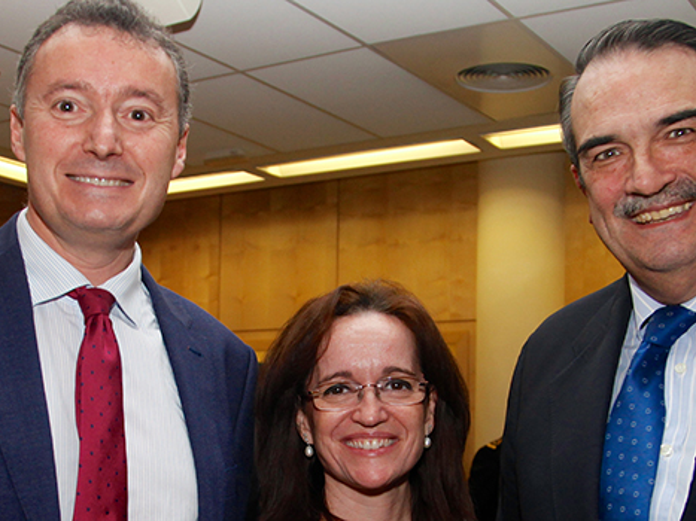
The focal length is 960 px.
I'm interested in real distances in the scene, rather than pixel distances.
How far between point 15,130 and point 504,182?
5.66 metres

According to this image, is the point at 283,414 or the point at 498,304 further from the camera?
the point at 498,304

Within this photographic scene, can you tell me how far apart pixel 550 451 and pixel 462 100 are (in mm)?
4265

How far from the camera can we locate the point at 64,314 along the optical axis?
165cm

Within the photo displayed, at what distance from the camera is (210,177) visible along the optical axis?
320 inches

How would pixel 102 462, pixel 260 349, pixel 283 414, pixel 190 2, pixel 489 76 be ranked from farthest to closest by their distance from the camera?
pixel 260 349 > pixel 489 76 > pixel 190 2 > pixel 283 414 > pixel 102 462

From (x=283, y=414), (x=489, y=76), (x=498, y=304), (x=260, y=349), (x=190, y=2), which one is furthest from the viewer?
(x=260, y=349)

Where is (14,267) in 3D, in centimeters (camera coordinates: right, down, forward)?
(-56, 1, 161)

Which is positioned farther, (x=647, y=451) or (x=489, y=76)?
(x=489, y=76)

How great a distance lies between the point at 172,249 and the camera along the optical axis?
8.95m

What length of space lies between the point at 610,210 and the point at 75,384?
0.94 meters

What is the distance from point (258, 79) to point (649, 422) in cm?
422

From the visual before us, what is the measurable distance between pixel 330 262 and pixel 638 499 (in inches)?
258

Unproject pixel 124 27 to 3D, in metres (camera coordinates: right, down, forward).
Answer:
(-0.39, -0.41, 1.69)

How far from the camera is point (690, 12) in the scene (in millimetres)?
4407

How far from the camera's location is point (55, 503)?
145 centimetres

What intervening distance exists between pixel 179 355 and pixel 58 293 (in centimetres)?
26

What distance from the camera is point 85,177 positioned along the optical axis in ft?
5.30

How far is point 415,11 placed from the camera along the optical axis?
4.44 meters

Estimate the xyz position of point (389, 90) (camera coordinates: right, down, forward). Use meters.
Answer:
(0.24, -1.00, 5.62)

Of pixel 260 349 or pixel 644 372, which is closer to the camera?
pixel 644 372

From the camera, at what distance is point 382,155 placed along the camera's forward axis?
740 centimetres

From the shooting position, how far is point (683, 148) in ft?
5.14
